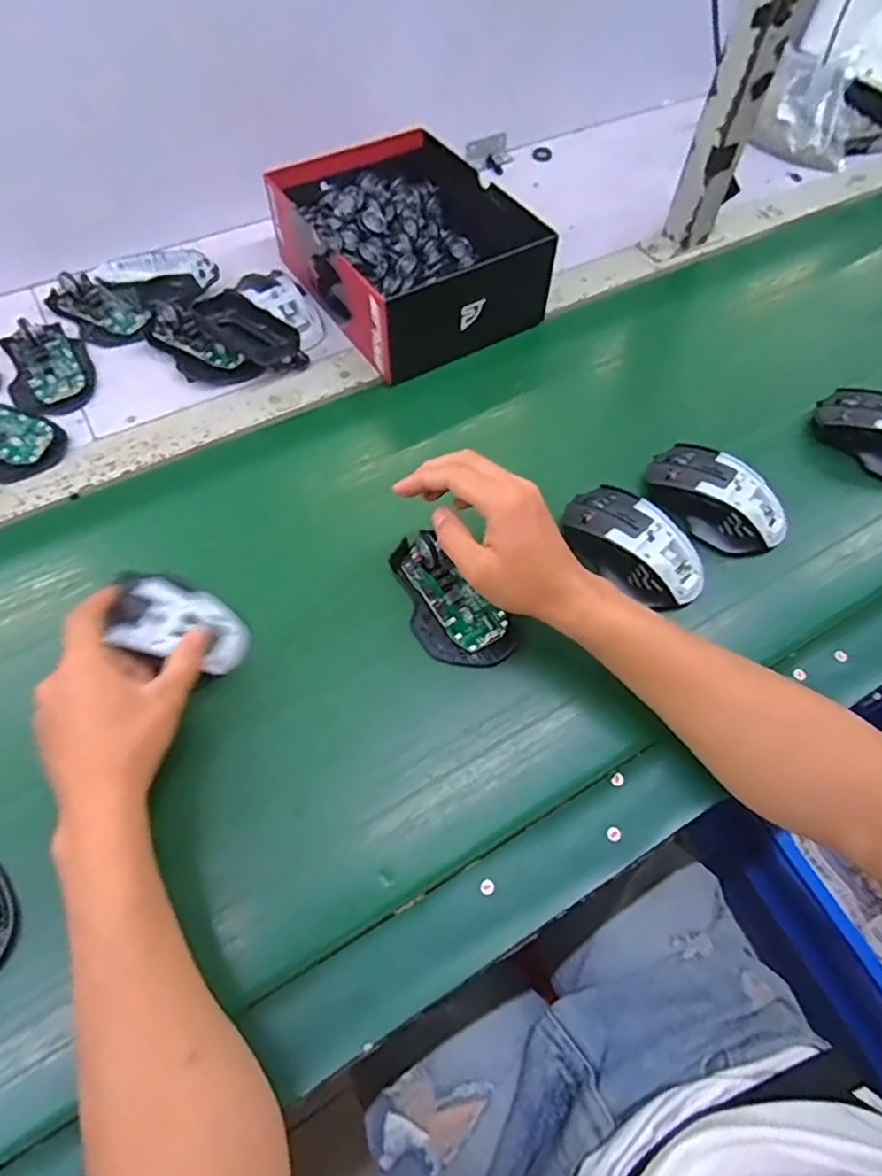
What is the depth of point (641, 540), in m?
0.47
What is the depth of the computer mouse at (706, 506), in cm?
50.9
